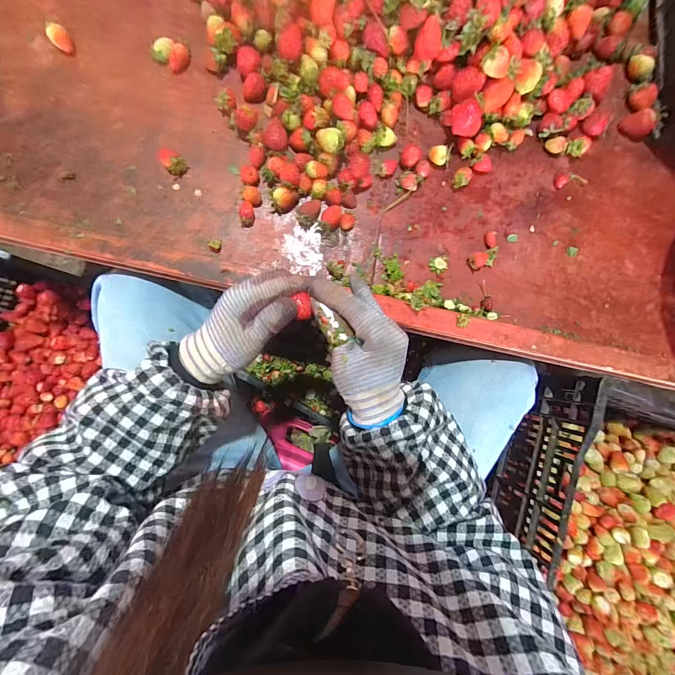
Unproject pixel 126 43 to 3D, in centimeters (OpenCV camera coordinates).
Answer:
(-26.8, -37.2, 42.4)

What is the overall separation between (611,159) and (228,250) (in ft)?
1.755

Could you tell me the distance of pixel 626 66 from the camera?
479 millimetres

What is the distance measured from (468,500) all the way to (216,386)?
0.274 metres

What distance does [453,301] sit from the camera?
43.9 centimetres

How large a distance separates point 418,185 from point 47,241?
0.455 m

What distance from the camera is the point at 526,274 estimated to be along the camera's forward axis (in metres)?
0.450

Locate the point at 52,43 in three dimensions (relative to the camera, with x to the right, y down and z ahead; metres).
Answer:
(-0.348, -0.359, 0.409)

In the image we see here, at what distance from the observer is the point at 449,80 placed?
42.1cm

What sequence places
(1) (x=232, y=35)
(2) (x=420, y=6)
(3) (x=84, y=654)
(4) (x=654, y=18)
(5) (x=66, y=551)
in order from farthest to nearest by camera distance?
(4) (x=654, y=18) > (1) (x=232, y=35) > (2) (x=420, y=6) > (5) (x=66, y=551) > (3) (x=84, y=654)

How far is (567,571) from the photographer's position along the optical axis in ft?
1.841

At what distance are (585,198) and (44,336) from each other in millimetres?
1088

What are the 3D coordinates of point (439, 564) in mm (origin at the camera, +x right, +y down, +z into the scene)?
(79, 176, 260)

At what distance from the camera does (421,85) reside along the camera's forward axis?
43.6cm

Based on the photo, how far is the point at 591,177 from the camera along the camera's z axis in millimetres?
463

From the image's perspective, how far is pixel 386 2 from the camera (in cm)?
38.7

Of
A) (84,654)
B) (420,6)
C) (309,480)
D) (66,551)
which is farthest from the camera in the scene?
(420,6)

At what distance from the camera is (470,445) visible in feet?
1.452

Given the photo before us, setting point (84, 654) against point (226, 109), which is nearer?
point (84, 654)

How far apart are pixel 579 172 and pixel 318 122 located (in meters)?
0.368

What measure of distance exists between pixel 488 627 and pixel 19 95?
0.712 meters

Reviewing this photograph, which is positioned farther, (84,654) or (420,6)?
(420,6)

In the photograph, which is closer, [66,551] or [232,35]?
[66,551]
